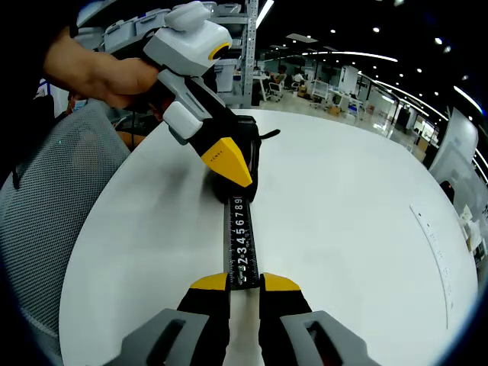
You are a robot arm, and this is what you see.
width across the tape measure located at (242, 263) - 23 millimeters
